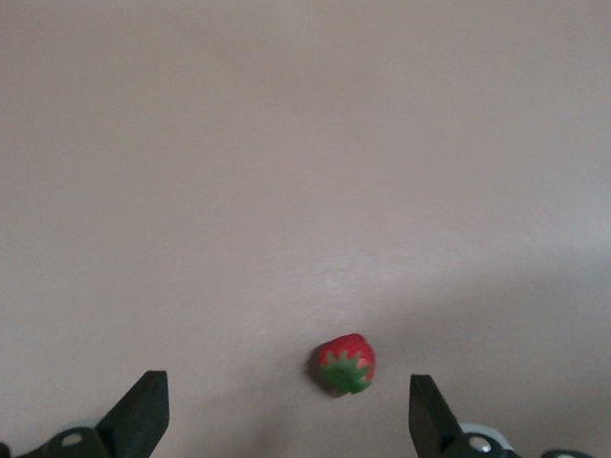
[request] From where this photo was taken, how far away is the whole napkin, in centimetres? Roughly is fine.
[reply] no whole napkin in view
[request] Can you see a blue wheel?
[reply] no
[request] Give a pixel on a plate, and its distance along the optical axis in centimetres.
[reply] plate not visible
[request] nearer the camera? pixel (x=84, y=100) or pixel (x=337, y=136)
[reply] pixel (x=84, y=100)
